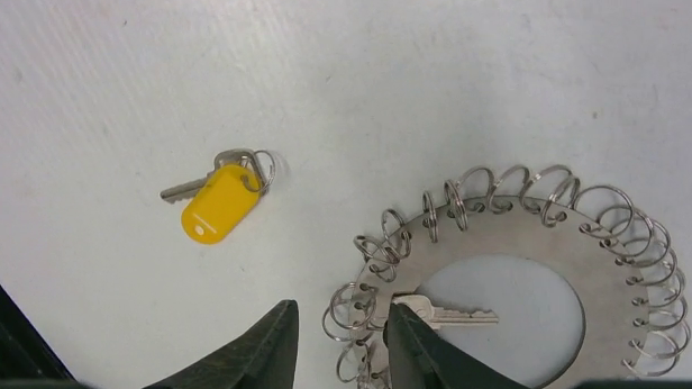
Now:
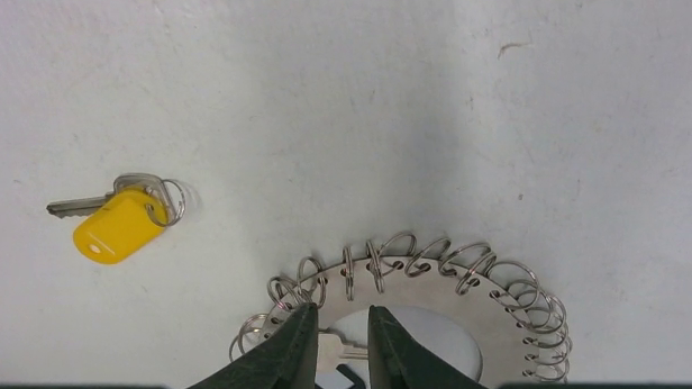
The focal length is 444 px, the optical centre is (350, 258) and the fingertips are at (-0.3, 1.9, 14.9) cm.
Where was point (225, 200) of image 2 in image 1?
[309, 164]
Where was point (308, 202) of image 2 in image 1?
[385, 155]
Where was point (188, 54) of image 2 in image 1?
[272, 30]
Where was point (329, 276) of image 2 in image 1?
[412, 229]
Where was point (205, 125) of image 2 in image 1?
[288, 93]
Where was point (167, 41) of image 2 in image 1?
[255, 21]
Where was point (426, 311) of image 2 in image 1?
[514, 258]
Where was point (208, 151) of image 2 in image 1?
[292, 117]
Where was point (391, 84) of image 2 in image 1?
[450, 22]
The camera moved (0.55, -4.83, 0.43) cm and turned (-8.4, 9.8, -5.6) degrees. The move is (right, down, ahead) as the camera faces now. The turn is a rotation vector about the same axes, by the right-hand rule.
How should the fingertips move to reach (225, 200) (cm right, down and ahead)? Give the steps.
In image 1: (309, 164)
Lens distortion: small
Corrected for the turn = (309, 164) rotated by (8.4, -9.8, 5.6) degrees = (240, 81)
Disparity in y = 81 - 200 = -119 px
Pixels from centre = 81 - 258 = -177 px
Depth = (focal length * move down - pixels from centre * move ahead) / disparity = (444 * (-4.83) - (-177) * 0.43) / (-119) = (-2144.52 - (-76.11)) / (-119) = -2068.41 / (-119) = 17.4 cm
Right of the camera = (x - centre x) * depth / focal length = (225 - 350) * 17.4 / 444 = -4.9 cm
Down from the camera = (y - centre y) * depth / focal length = (200 - 258) * 17.4 / 444 = -2.3 cm
Offset = (right, down, depth) - fingertips = (-4.9, -2.3, 17.4) - (-0.3, 1.9, 14.9) = (-4.6, -4.2, 2.5) cm
Between the fingers? no
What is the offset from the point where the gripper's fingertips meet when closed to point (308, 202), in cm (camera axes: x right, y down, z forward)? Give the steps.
In image 1: (385, 155)
Lens distortion: small
Corrected for the turn = (385, 155) rotated by (8.4, -9.8, 5.6) degrees = (322, 84)
Disparity in y = 84 - 202 = -118 px
Pixels from centre = 84 - 258 = -174 px
Depth = (focal length * move down - pixels from centre * move ahead) / disparity = (444 * (-4.83) - (-174) * 0.43) / (-118) = (-2144.52 - (-74.82)) / (-118) = -2069.7 / (-118) = 17.5 cm
Right of the camera = (x - centre x) * depth / focal length = (308 - 350) * 17.5 / 444 = -1.7 cm
Down from the camera = (y - centre y) * depth / focal length = (202 - 258) * 17.5 / 444 = -2.2 cm
Offset = (right, down, depth) - fingertips = (-1.7, -2.2, 17.5) - (-0.3, 1.9, 14.9) = (-1.4, -4.1, 2.6) cm
Between the fingers? no
